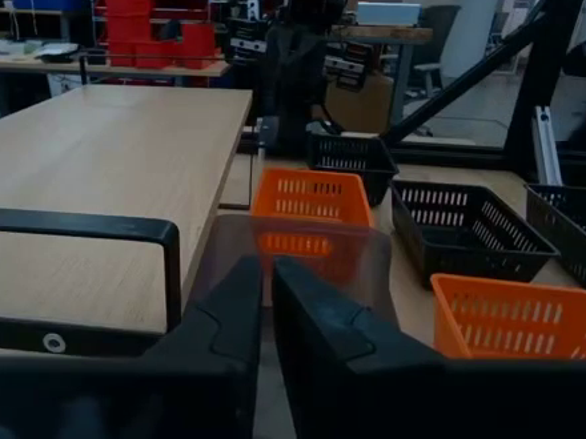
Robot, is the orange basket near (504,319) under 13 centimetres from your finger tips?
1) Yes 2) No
2
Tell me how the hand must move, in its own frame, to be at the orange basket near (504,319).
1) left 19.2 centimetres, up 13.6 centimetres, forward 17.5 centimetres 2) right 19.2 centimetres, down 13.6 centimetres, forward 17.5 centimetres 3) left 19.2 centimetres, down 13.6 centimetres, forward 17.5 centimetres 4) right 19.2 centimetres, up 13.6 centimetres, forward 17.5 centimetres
2
